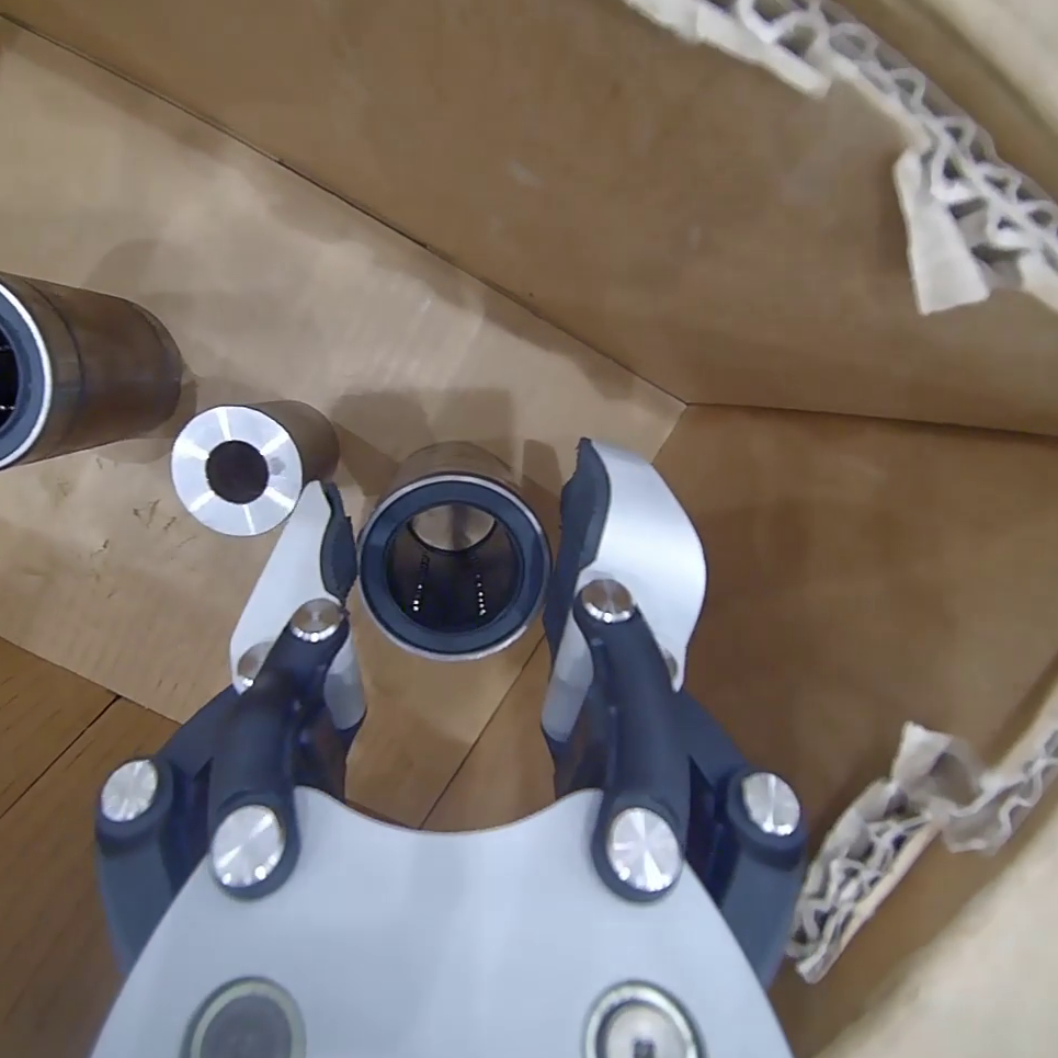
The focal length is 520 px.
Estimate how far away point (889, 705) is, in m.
0.078
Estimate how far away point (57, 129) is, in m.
0.172
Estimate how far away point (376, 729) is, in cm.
22.5
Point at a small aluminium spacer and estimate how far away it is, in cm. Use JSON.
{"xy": [237, 469], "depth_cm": 15.7}
